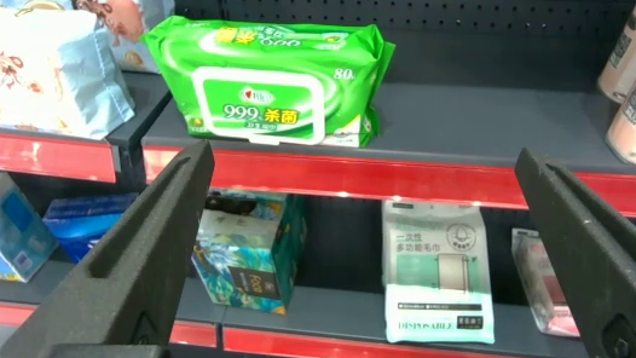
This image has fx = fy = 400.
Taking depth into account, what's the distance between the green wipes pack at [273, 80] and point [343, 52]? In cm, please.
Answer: 6.1
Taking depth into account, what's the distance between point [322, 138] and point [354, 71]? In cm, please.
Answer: 7.0
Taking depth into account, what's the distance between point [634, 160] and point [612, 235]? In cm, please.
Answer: 35.3
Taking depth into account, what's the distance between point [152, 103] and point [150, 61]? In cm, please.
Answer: 7.0
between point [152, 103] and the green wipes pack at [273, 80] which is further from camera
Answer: point [152, 103]
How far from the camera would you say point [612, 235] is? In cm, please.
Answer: 8.9
